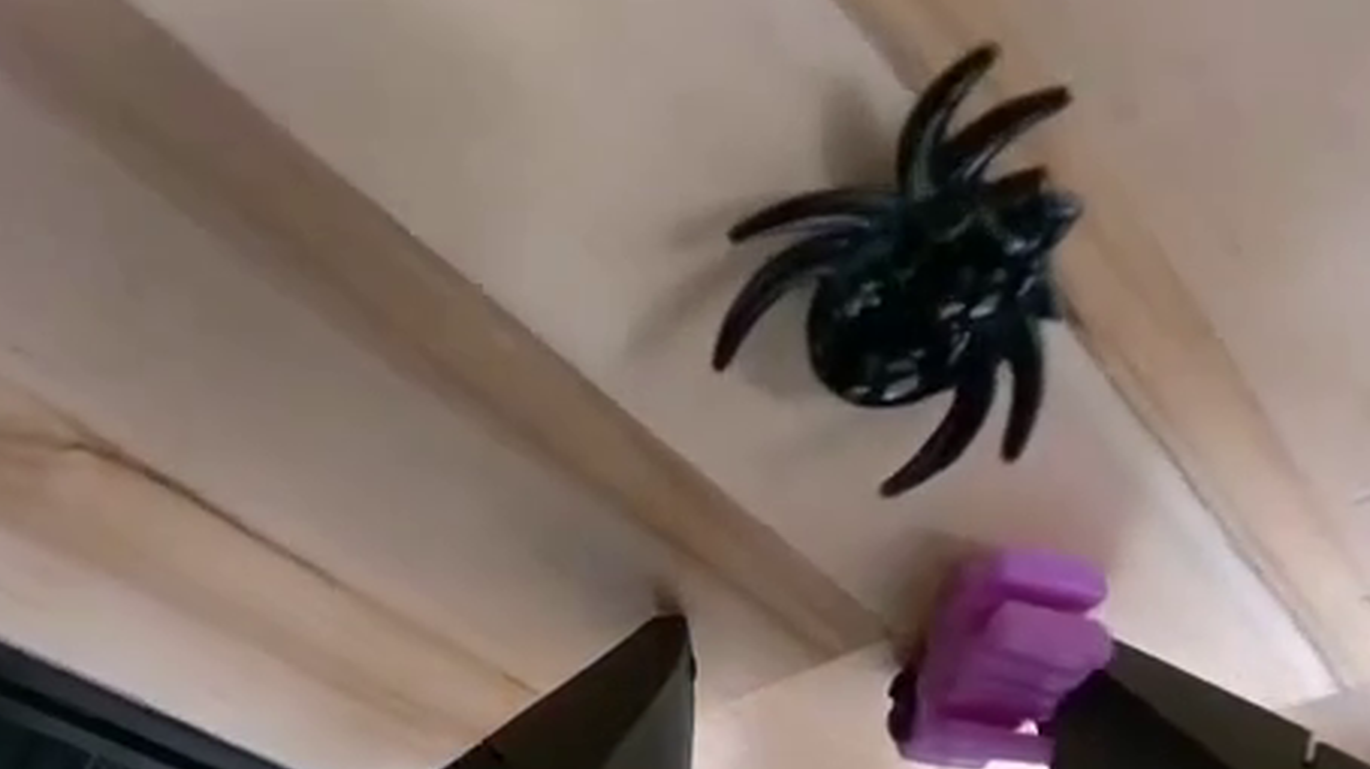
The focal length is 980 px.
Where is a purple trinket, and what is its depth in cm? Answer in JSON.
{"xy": [1003, 664], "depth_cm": 9.3}
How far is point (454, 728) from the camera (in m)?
0.118
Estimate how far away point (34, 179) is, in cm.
6.5
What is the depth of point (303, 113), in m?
0.062
